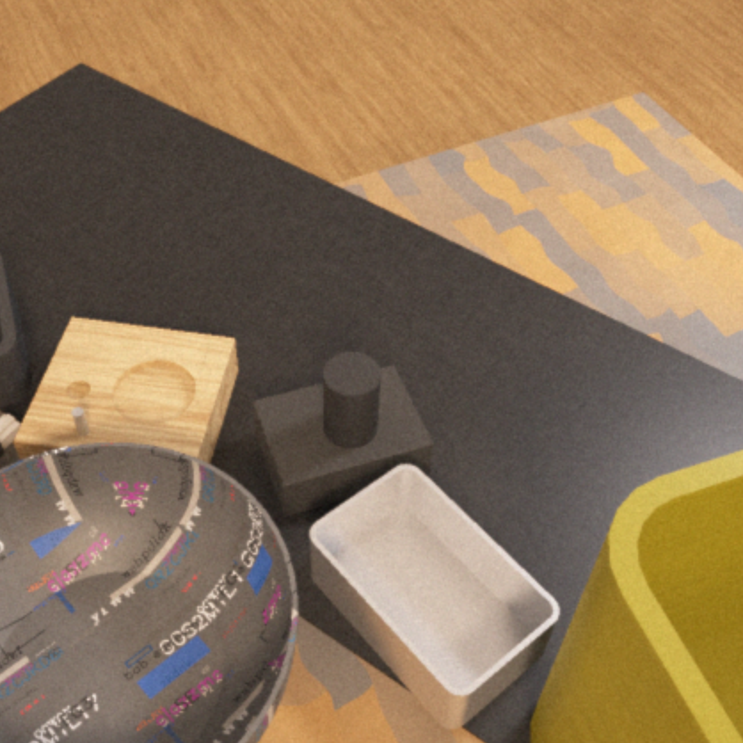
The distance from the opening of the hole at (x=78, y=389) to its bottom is 0.2 inches.
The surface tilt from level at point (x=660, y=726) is 90°.
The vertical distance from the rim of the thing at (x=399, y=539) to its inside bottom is 1.3 inches.
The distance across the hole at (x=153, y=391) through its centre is 1.7 inches.
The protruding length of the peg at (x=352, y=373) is 1.6 inches.
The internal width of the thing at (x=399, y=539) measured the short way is 2.3 inches.
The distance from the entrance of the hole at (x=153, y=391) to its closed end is 0.2 inches.
